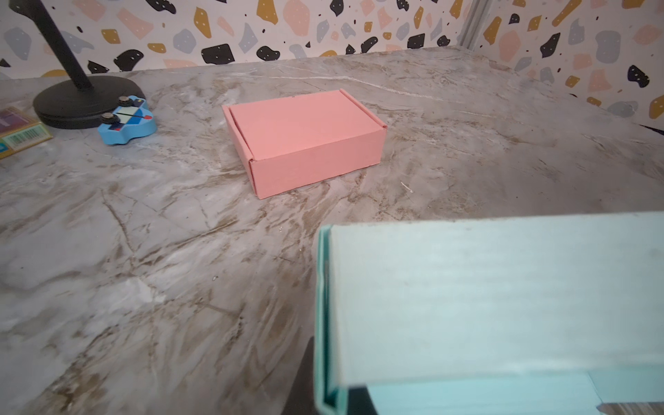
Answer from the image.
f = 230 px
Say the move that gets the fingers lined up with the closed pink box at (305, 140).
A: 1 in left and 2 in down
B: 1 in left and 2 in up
B: 1 in left and 2 in up
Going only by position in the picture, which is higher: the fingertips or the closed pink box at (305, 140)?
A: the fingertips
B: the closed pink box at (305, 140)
B: the closed pink box at (305, 140)
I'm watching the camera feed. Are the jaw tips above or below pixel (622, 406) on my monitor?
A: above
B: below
A: above
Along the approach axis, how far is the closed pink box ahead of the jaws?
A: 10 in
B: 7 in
B: 7 in
